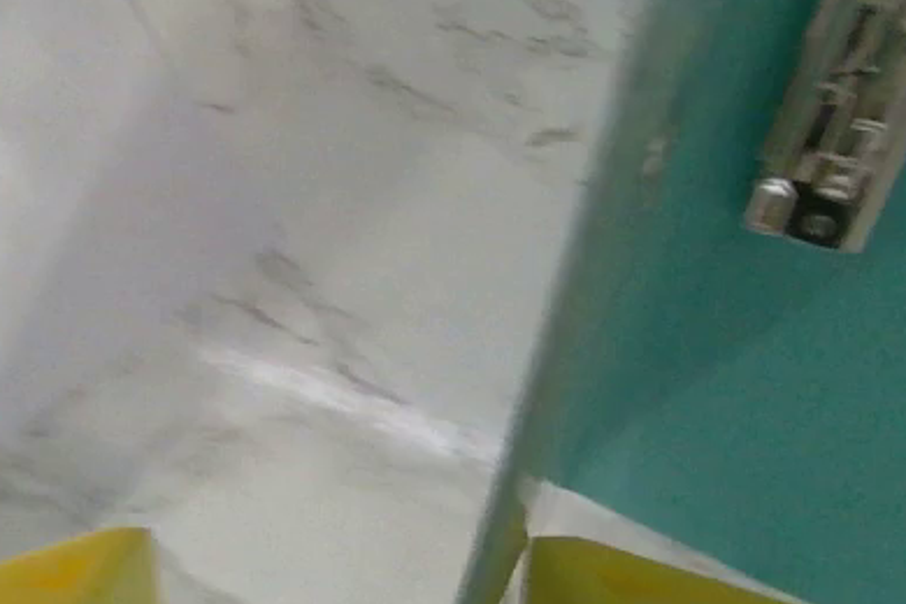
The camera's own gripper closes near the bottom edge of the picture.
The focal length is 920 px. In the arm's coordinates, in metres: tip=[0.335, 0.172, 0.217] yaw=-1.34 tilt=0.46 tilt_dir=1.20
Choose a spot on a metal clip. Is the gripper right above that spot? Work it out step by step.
Metal clip: at (883, 54)
Going straight down, the gripper lands at: (597, 233)
Error right in the image ≈ 0.071 m
Error up in the image ≈ 0.054 m
Image right, in the arm's axes = (cos(yaw), sin(yaw)) = (cos(-1.34), sin(-1.34)) = (0.229, -0.973)
Image up, in the arm's axes = (-sin(yaw), cos(yaw)) = (0.973, 0.229)
Move = error right × image right + error up × image up = 0.071 × (0.229, -0.973) + 0.054 × (0.973, 0.229) = (0.069, -0.057) m
Target = tip + move = (0.335, 0.172) + (0.069, -0.057) = (0.404, 0.115) m
Distance to move = √(0.069² + (-0.057)²) = 0.089 m
Lined up (within 0.02 m)? 0.089 ≥ 0.02, so no
